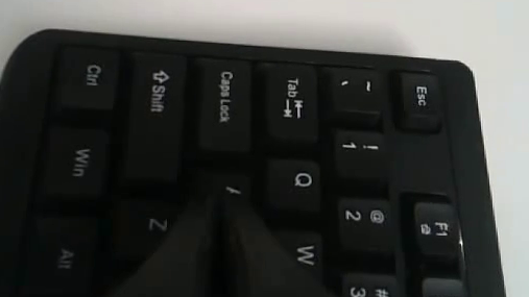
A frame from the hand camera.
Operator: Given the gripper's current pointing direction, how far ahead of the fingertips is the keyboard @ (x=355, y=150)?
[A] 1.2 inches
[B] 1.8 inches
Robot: A
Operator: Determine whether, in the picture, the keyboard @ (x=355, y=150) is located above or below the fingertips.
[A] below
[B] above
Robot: B
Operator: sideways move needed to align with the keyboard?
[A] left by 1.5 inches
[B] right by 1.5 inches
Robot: B
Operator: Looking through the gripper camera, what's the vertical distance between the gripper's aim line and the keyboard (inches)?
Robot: Up by 0.5 inches.
